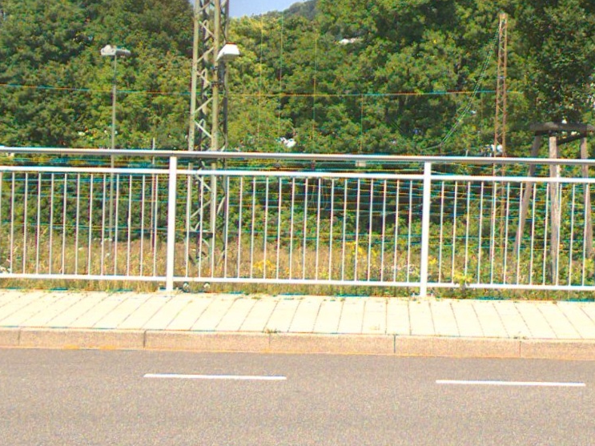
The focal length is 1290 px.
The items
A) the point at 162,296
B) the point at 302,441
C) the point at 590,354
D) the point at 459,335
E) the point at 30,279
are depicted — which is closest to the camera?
the point at 302,441

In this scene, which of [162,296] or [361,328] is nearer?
[361,328]

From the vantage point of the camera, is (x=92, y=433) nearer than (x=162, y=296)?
Yes

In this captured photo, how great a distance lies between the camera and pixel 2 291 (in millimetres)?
11822

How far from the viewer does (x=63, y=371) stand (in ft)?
28.1

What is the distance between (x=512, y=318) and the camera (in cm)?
1056

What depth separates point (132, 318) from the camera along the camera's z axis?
34.8 ft

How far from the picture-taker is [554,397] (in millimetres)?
7689

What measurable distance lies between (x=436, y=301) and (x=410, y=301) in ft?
0.77

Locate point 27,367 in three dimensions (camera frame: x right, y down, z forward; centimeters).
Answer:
(-179, 91, 879)

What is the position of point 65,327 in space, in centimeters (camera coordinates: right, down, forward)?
(-184, 80, 1053)

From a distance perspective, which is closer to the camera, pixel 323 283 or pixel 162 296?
pixel 162 296

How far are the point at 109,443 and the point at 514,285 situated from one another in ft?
23.4

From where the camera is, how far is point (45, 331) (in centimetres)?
1053

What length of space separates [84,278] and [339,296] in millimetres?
2831

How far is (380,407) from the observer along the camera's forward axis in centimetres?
726

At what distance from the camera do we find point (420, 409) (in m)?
7.28

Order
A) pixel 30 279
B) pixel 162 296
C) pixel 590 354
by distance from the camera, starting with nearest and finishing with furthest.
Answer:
pixel 590 354 < pixel 162 296 < pixel 30 279

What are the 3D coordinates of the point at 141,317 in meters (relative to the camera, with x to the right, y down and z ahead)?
(-1.25, 0.73, 10.57)

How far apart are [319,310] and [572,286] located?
3469 mm

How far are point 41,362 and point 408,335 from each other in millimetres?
2970

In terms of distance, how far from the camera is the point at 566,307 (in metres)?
11.2

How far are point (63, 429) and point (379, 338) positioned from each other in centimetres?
402
